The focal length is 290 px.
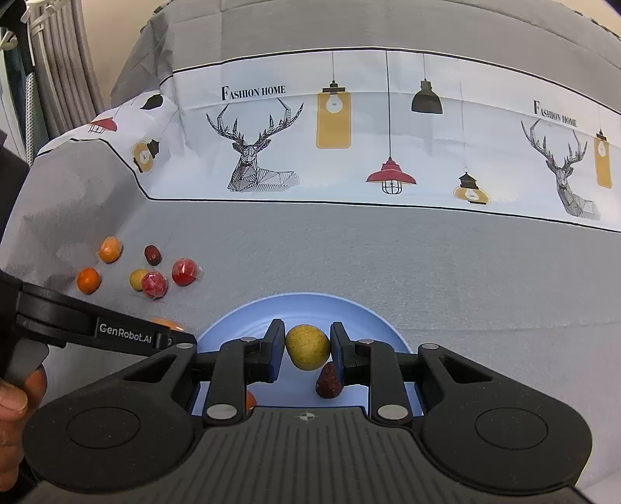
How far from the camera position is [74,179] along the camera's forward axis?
31.5cm

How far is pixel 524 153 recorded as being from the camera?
401mm

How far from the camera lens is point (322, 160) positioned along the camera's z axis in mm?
473

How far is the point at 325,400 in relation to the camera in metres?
0.216

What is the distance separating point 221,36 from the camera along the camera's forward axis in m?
0.428

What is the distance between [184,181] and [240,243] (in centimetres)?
22.7

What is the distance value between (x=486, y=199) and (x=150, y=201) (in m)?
0.579

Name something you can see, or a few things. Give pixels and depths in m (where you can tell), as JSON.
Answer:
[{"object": "dark red date", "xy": [329, 382]}, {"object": "small yellow fruit", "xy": [308, 346], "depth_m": 0.128}]

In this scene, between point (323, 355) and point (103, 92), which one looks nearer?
point (323, 355)

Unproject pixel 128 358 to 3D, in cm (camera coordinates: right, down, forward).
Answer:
(-18.9, 10.5, 25.0)

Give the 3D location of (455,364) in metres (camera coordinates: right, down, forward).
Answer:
(0.046, 0.033, 0.077)

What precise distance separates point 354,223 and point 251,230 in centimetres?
14.0

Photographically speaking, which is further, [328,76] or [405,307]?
[328,76]

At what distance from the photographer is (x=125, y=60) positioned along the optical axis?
24.66 inches

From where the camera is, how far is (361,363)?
0.095 meters

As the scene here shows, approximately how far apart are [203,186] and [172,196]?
60mm

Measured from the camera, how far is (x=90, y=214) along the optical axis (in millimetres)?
340

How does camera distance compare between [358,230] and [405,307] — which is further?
[358,230]
